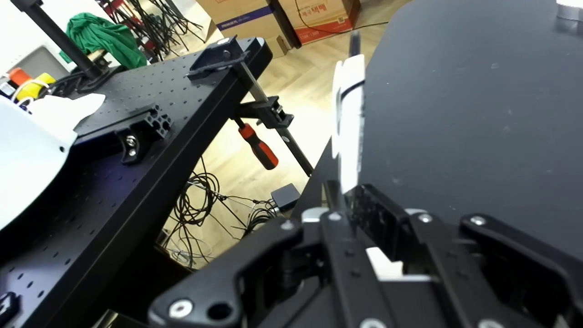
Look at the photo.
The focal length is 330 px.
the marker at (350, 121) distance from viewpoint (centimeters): 15
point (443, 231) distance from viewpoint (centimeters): 12
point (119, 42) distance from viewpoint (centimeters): 237
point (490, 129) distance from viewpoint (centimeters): 38
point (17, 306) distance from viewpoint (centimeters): 28
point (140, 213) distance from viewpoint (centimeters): 33
